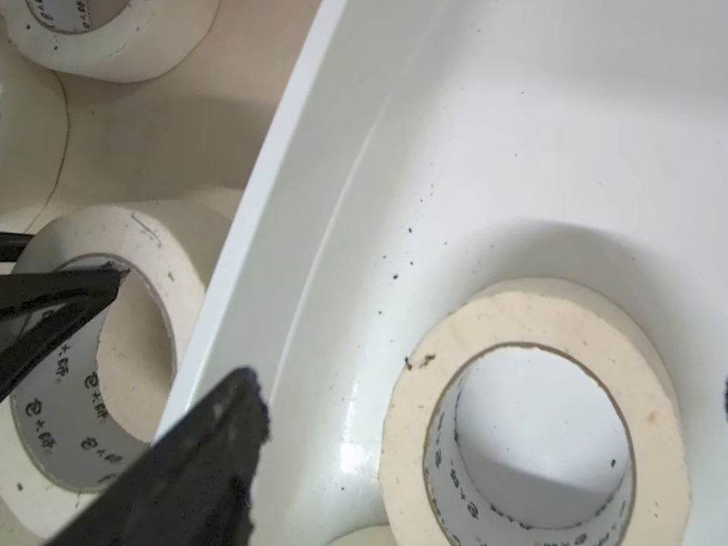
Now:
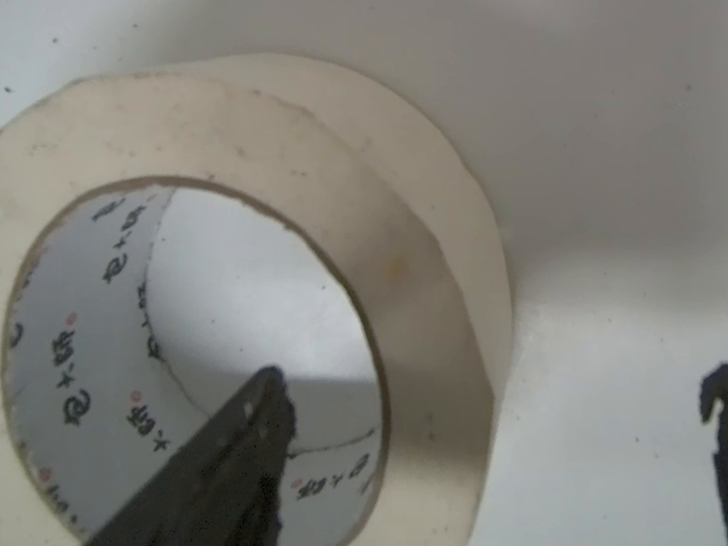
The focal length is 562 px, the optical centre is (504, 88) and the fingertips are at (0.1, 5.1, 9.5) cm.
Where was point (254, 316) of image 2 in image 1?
[520, 430]
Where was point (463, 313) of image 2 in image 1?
[679, 452]
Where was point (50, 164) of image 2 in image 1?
[486, 325]
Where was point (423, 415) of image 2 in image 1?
[653, 502]
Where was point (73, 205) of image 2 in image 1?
[492, 348]
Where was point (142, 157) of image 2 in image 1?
[534, 333]
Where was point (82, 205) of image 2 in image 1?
[494, 351]
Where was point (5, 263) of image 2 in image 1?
[448, 369]
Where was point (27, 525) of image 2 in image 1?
[416, 518]
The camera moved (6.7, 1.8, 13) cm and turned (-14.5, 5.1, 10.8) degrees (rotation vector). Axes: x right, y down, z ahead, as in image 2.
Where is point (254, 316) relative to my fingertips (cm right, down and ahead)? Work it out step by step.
Same point in image 1: (520, 430)
Lens distortion: small
With the camera's turn undone = (520, 430) rotated by (14.5, -5.1, -10.8) degrees = (515, 255)
Shift in x = 515 - 254 = 261 px
Pixels from centre = 515 - 504 = 11 px
Depth = (focal length * move right - pixels from centre * move ahead) / shift = (562 * 6.7 - 11 * 13) / 261 = (3765.4 - 143) / 261 = 3622.4 / 261 = 13.9 cm
Right of the camera ~ -6.2 cm
Down from the camera ~ 5.3 cm
Offset = (right, down, depth) - fingertips = (-6.2, 5.3, 13.9) - (0.1, 5.1, 9.5) = (-6.3, 0.2, 4.4) cm
Between the fingers? no
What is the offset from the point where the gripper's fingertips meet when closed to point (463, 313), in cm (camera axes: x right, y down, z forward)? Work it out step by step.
Same point in image 1: (679, 452)
Lens distortion: small
With the camera's turn undone = (679, 452) rotated by (14.5, -5.1, -10.8) degrees = (654, 242)
Shift in x = 654 - 463 = 191 px
Pixels from centre = 654 - 504 = 150 px
Depth = (focal length * move right - pixels from centre * move ahead) / shift = (562 * 6.7 - 150 * 13) / 191 = (3765.4 - 1950) / 191 = 1815.4 / 191 = 9.5 cm
Right of the camera ~ -0.7 cm
Down from the camera ~ 3.6 cm
Offset = (right, down, depth) - fingertips = (-0.7, 3.6, 9.5) - (0.1, 5.1, 9.5) = (-0.8, -1.5, 0.0) cm
Between the fingers? maybe
